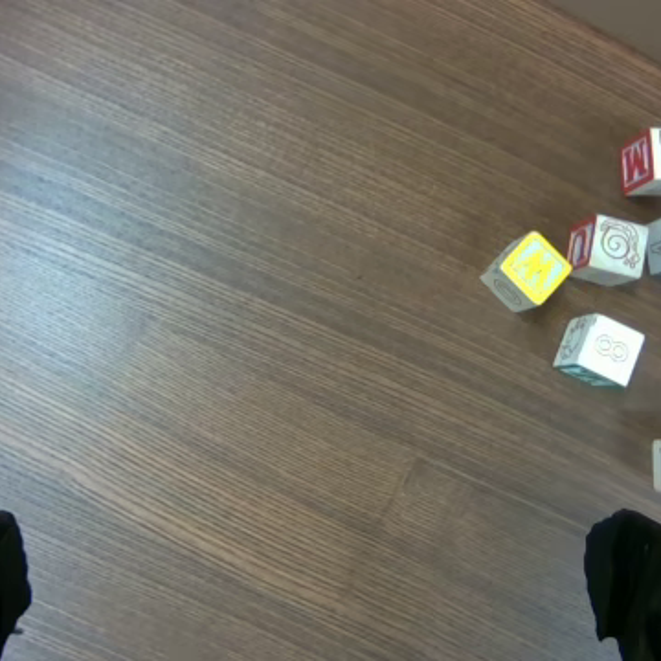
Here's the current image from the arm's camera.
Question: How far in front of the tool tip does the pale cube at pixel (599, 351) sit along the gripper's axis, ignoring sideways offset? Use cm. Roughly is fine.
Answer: 21 cm

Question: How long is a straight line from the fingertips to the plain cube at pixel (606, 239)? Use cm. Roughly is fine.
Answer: 29 cm

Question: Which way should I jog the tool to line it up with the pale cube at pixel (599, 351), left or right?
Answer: right

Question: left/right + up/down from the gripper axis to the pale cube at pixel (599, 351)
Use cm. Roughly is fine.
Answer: right: 15 cm and down: 7 cm

